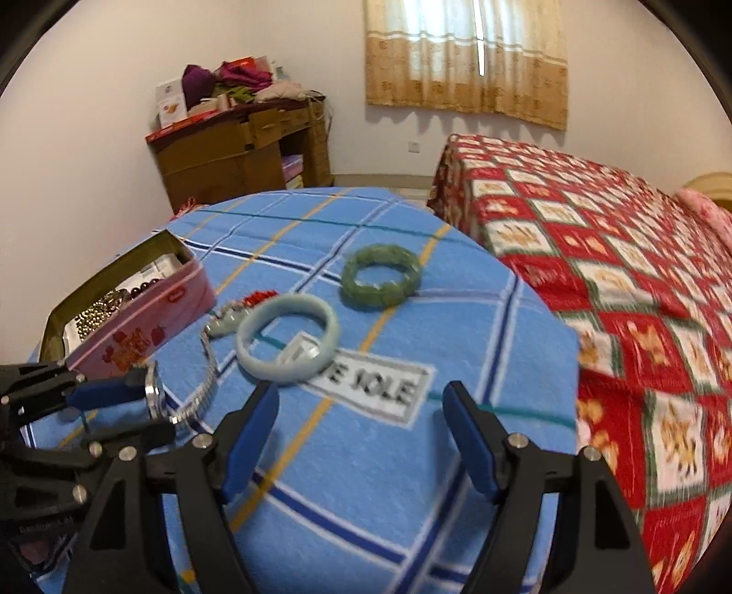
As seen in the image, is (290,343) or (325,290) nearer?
(290,343)

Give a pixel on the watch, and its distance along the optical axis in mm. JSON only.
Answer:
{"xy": [158, 395], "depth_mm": 121}

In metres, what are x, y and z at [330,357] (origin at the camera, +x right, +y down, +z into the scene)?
(-0.017, 0.027, 0.168)

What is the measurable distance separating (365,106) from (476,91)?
0.823m

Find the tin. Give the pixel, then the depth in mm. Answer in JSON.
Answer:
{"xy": [137, 329], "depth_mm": 171}

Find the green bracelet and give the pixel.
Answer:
(381, 276)

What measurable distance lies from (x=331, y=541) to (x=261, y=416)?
0.202 ft

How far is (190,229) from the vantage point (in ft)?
1.140

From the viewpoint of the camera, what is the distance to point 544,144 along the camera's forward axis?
4.918 ft

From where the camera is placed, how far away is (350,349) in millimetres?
176

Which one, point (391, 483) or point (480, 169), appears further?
point (480, 169)

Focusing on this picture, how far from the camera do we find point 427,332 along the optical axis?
16.6 cm

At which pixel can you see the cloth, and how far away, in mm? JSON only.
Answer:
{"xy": [366, 479], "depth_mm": 109}

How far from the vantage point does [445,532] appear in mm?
82

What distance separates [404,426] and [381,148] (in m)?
2.217

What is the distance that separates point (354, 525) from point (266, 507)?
4.2cm

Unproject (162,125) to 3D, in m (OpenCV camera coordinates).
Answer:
(-0.945, -0.903, 0.878)

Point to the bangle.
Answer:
[287, 338]

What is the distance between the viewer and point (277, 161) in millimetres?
1230

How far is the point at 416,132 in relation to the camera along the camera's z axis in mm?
1751

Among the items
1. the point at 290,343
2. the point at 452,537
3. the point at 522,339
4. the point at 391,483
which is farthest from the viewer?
the point at 290,343

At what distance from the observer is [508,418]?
106mm
